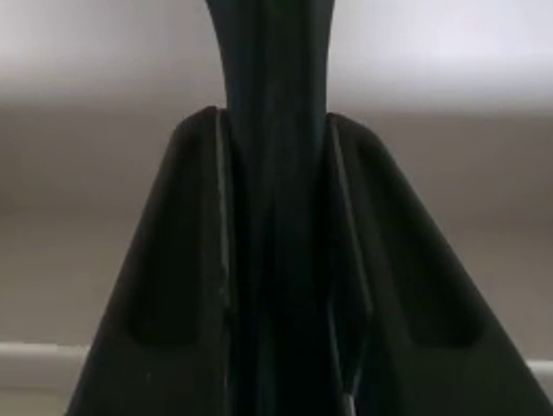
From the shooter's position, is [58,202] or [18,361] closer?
[18,361]

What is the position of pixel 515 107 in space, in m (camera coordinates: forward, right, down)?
(0.370, 0.124, -0.053)

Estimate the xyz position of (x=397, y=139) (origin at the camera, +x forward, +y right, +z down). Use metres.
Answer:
(0.372, 0.063, -0.037)

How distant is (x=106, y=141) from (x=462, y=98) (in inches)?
7.42

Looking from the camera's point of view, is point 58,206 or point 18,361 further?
point 58,206

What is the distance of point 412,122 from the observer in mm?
370

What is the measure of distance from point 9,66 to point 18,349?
171 millimetres

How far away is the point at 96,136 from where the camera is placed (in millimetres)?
360

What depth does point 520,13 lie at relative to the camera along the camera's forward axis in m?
0.355

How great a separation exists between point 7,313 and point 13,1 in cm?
16.7

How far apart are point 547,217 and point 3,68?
303mm

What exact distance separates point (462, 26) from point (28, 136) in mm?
234

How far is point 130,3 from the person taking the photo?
13.38 inches

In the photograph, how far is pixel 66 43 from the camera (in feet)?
1.131

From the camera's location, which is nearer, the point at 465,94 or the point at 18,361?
the point at 18,361

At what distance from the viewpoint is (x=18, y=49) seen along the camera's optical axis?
34.4cm

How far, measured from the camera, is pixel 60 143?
1.181ft

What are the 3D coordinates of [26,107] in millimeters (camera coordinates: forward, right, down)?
(353, -132, -53)

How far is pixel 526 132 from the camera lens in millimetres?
375

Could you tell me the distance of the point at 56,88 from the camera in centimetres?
35.1

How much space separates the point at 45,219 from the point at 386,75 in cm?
19.2
